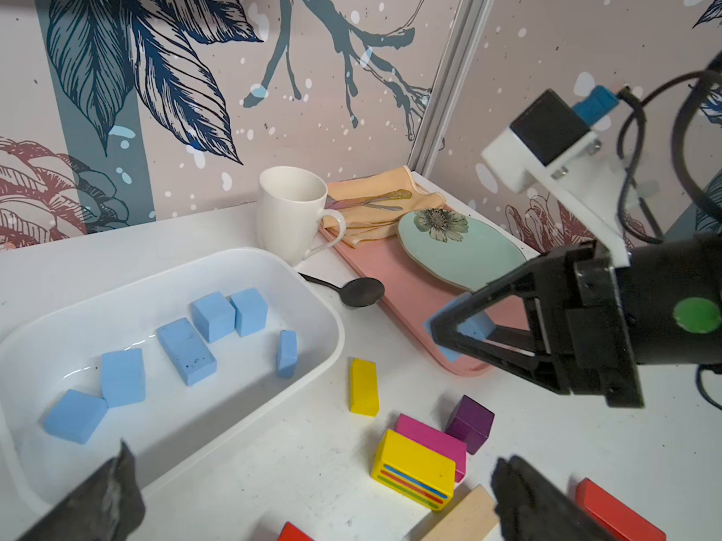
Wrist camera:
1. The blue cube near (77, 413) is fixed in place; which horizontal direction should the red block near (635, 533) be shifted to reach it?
left
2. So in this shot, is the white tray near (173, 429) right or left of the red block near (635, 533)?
left
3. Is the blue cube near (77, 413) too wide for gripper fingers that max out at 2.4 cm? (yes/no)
Yes
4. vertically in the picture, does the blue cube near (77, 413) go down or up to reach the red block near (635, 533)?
down
